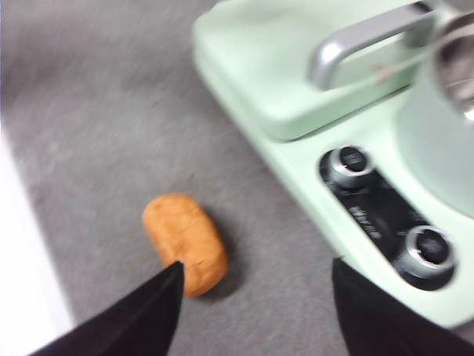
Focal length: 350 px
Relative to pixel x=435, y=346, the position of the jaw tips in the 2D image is higher.
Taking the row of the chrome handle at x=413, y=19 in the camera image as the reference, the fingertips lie below it.
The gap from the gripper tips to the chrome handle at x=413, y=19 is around 279 mm.
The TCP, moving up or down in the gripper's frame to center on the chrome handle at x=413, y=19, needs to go 96 mm up.
